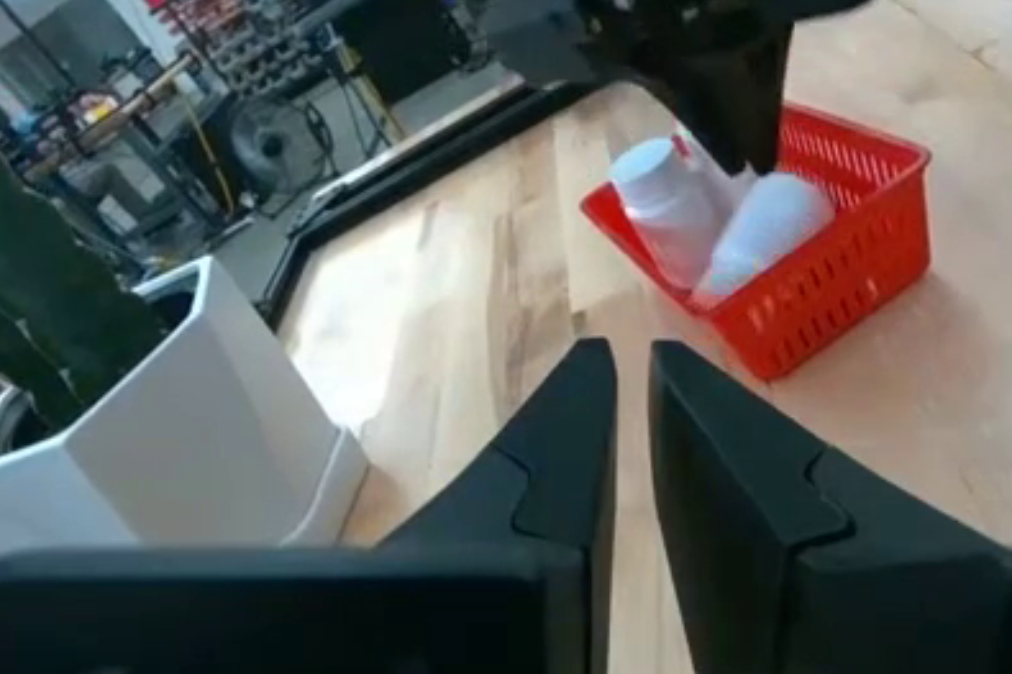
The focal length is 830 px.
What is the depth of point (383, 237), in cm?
75.2
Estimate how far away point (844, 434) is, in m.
0.315
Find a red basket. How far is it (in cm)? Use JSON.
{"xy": [780, 321], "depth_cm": 34.4}
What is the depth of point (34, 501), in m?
0.352
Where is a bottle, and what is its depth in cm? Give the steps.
Position in the image: (677, 219)
Opposite edges: (636, 232), (709, 189)
Size in pixels = √((709 - 636)² + (232 - 189)²) = 85 px
Actual size ≈ 4.0 cm
Distance = focal length × actual size / size in pixels = 830 × 4.0 / 85 = 39.1 cm
